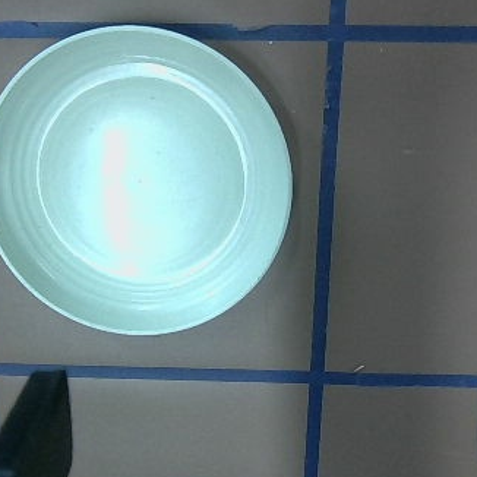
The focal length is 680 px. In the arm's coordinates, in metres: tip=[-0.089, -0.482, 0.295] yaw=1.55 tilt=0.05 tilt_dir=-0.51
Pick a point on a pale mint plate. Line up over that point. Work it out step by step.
Pale mint plate: at (133, 180)
Going straight down, the gripper lands at: (263, 166)
Gap right in the picture ≈ -0.085 m
Gap up in the picture ≈ -0.009 m
Picture right, in the arm's axes = (cos(yaw), sin(yaw)) = (cos(1.55), sin(1.55)) = (0.021, 1.000)
Picture up, in the arm's axes = (-sin(yaw), cos(yaw)) = (-1.000, 0.021)
Move = gap right * picture right + gap up * picture up = -0.085 * (0.021, 1.000) + (-0.009) * (-1.000, 0.021) = (0.007, -0.085) m
New position = tip + move = (-0.089, -0.482) + (0.007, -0.085) = (-0.082, -0.567) m
Distance to move = sqrt(0.007^2 + (-0.085)^2) = 0.085 m
Lined up before moving (within 0.02 m)? 0.085 >= 0.02, so no
